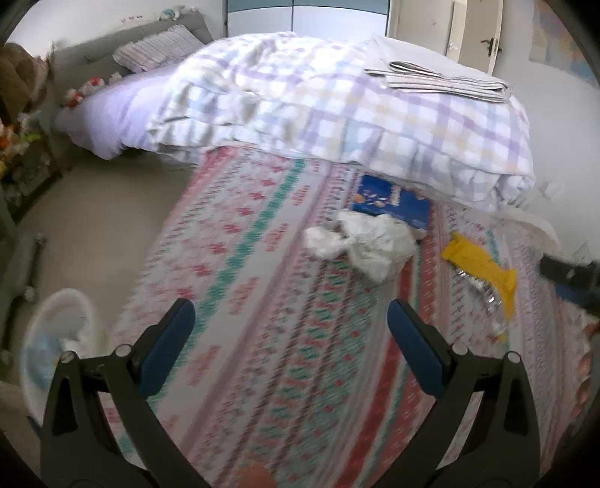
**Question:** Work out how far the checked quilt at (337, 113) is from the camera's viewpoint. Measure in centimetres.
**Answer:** 24.9 cm.

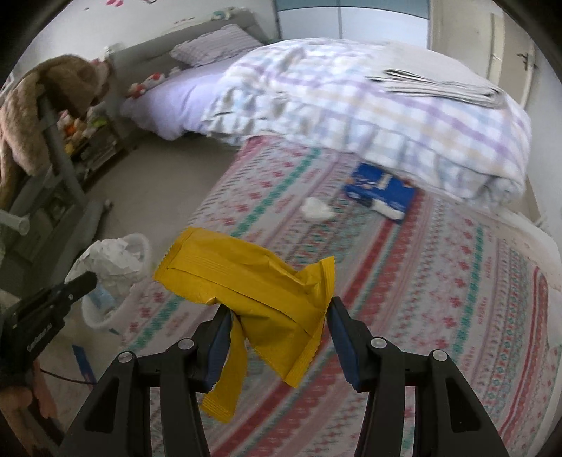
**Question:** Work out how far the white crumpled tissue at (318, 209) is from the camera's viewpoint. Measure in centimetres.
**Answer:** 26.2 cm.

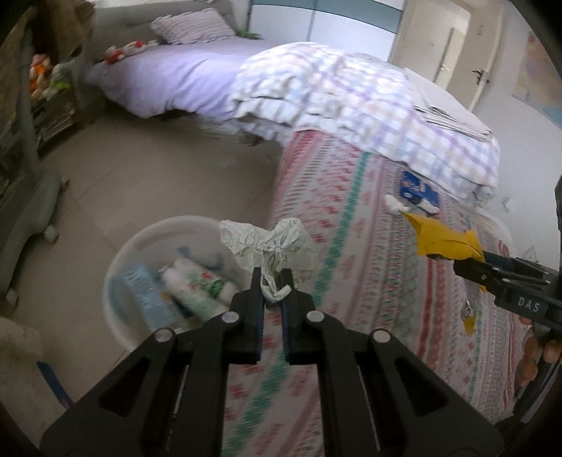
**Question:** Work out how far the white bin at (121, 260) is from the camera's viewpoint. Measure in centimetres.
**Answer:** 21.9 cm.

